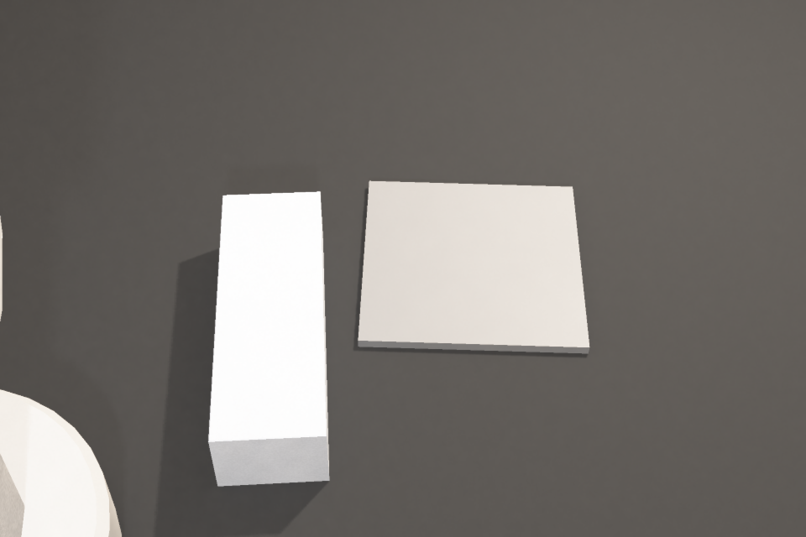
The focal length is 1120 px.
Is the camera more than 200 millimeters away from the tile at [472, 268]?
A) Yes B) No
A
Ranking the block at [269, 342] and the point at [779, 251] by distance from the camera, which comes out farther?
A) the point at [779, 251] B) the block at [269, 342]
A
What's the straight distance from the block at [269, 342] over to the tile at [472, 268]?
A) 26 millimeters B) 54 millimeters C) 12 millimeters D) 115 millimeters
D
